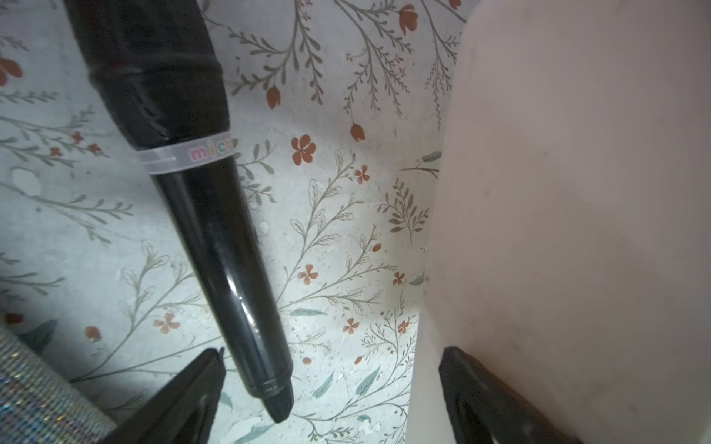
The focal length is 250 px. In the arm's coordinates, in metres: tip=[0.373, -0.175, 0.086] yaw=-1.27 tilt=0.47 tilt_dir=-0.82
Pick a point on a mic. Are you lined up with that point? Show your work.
Mic: pixel (215, 237)
Where the gripper would land: (288, 269)
Gap right in the picture ≈ -0.038 m
Gap up in the picture ≈ 0.038 m
Picture right, in the arm's axes = (cos(yaw), sin(yaw)) = (cos(-1.27), sin(-1.27)) = (0.296, -0.955)
Picture up, in the arm's axes = (-sin(yaw), cos(yaw)) = (0.955, 0.296)
Move = gap right * picture right + gap up * picture up = -0.038 * (0.296, -0.955) + 0.038 * (0.955, 0.296) = (0.025, 0.048) m
Goal = tip + move = (0.373, -0.175) + (0.025, 0.048) = (0.398, -0.127) m
Length of the move = sqrt(0.025^2 + 0.048^2) = 0.054 m
Lined up (within 0.02 m)? 0.054 >= 0.02, so no
